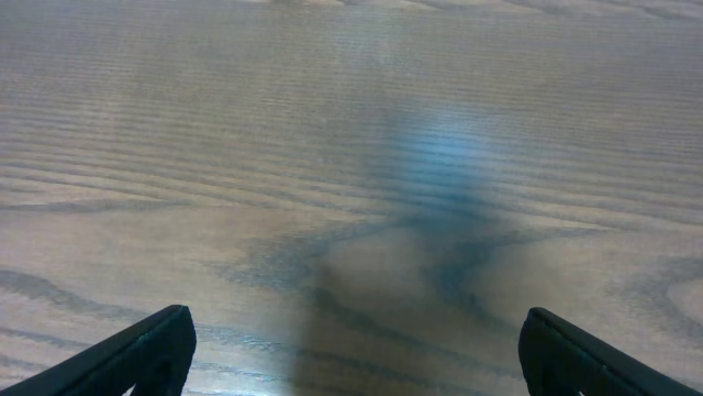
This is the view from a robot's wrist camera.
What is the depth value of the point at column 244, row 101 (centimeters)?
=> 24.6 cm
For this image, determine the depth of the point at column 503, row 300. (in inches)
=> 7.5 in
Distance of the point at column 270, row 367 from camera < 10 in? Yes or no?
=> yes
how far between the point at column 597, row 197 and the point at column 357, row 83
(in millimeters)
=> 169 mm
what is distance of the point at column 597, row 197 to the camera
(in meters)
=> 0.213 m
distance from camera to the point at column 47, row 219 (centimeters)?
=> 21.2 cm
